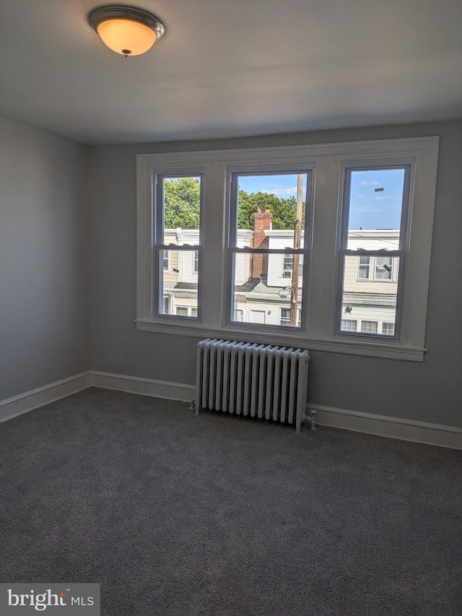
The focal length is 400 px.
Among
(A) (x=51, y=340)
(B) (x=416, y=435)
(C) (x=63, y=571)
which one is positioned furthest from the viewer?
(A) (x=51, y=340)

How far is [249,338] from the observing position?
3969 mm

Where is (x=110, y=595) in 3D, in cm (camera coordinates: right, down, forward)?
(-53, 126, 177)

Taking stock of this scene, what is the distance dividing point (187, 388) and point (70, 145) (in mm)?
2777

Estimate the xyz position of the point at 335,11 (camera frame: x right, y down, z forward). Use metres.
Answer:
(0.47, -1.33, 1.82)

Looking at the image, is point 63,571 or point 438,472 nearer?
point 63,571

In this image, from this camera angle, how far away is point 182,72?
2.47 meters

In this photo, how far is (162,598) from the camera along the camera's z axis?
1.77 meters

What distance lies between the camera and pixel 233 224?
4.00m

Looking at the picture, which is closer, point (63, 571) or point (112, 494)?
point (63, 571)

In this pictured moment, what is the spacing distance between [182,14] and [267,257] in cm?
229

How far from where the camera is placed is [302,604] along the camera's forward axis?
1.77 m

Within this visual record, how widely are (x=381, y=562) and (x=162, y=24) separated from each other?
9.42 feet

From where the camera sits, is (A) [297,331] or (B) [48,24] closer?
(B) [48,24]

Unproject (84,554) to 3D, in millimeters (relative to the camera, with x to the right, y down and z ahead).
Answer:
(-727, 1227, 2006)

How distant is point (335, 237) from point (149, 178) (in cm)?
200

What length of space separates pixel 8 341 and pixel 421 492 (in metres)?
3.51

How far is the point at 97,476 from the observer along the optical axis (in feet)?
9.04

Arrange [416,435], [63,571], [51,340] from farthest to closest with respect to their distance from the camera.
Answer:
[51,340] > [416,435] > [63,571]

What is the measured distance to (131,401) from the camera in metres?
4.20

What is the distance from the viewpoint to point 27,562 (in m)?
1.94

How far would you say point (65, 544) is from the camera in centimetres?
207

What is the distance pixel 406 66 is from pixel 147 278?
2953mm
